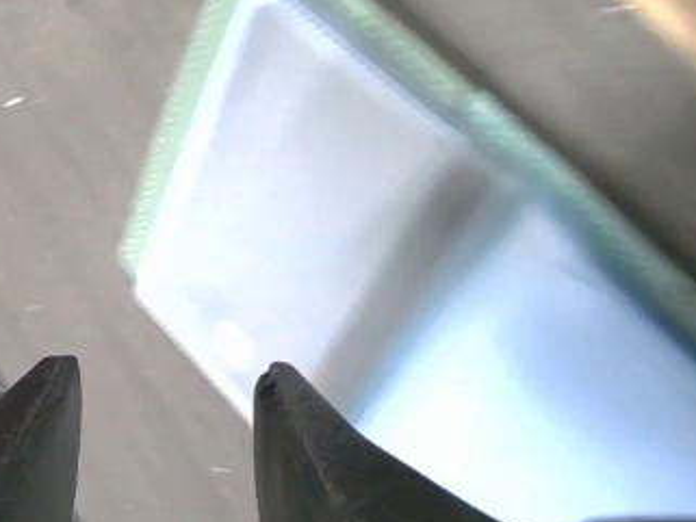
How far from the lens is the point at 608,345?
0.499ft

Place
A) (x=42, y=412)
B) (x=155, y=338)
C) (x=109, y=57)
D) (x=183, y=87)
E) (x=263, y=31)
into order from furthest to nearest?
(x=155, y=338) > (x=109, y=57) > (x=183, y=87) > (x=263, y=31) > (x=42, y=412)

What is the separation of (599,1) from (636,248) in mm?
38

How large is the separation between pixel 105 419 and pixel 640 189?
197 millimetres

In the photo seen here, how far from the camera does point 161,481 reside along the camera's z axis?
0.280 meters

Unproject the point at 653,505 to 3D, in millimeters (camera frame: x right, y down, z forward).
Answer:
(46, 38, 155)

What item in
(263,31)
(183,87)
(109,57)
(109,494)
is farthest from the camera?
(109,494)

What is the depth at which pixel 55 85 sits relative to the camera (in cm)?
24.9

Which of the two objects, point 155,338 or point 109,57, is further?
point 155,338

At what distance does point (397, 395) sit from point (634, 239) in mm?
55

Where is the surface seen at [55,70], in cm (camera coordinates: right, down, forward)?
(-8.0, -5.2, 24.7)

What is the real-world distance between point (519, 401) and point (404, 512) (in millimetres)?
84

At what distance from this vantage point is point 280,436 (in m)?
0.114

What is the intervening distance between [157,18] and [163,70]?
0.012 m

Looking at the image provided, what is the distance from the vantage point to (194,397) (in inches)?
9.91

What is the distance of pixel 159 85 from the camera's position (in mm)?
219

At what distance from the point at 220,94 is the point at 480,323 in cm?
7.0

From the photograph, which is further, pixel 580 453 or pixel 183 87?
pixel 183 87

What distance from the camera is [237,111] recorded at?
189 millimetres

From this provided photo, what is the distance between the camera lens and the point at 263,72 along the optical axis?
181mm

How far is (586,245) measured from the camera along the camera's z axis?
153mm

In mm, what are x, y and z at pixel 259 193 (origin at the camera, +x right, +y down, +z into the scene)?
(-19, -14, 193)

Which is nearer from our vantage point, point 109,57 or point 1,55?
point 109,57
